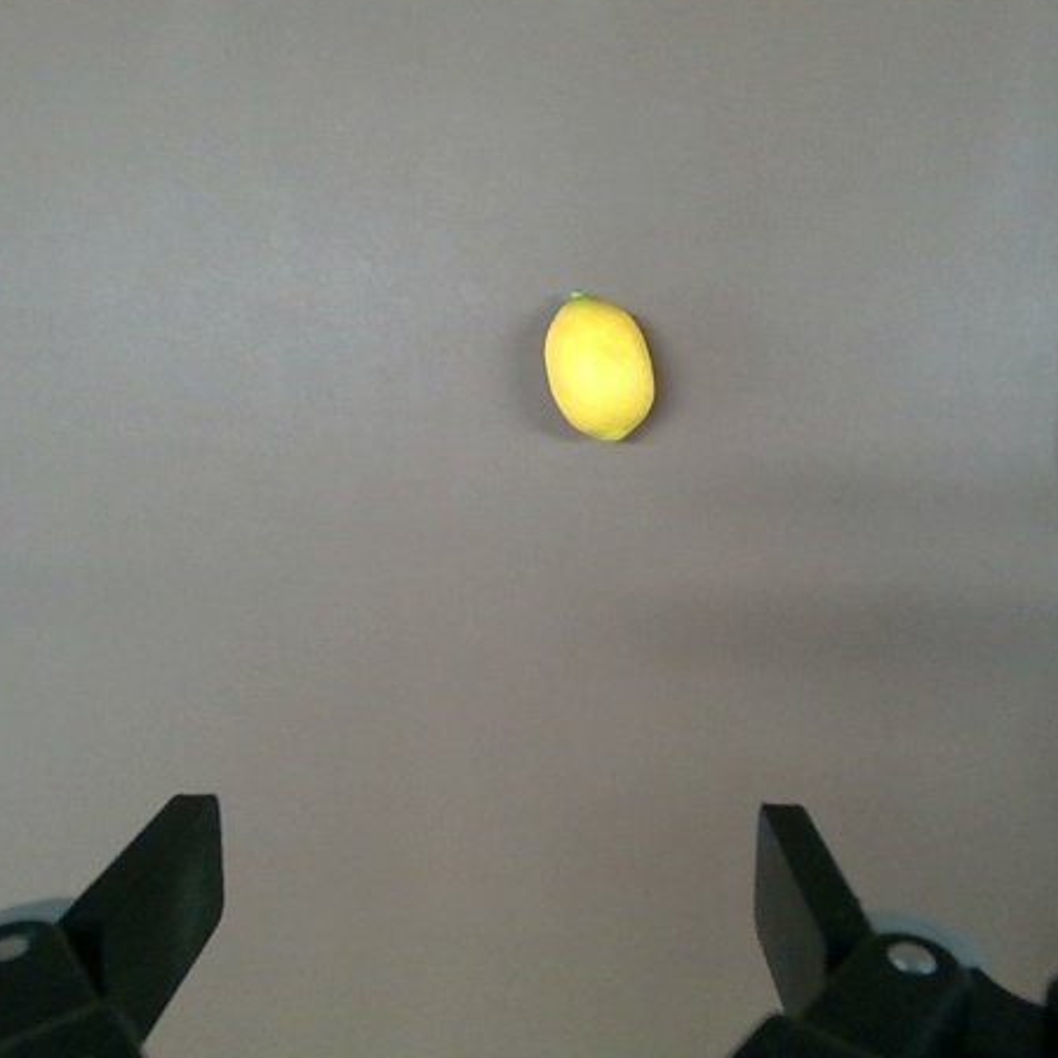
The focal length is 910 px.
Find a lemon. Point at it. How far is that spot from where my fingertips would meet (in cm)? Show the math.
Where the fingertips would meet: at (490, 848), depth ≈ 16.4 cm
Lemon: at (600, 375), depth ≈ 53.0 cm
Forward = object depth − fingertip depth = 53.0 − 16.4 = 36.6 cm
Right of the fingertips ≈ 4.1 cm
Down from the fingertips ≈ -13.7 cm
Distance = √(forward² + right² + down²) = √(36.6² + 4.1² + (-13.7)²) = 39.3 cm
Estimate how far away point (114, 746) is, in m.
0.629
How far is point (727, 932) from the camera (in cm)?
63.3
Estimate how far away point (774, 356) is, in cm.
58.3
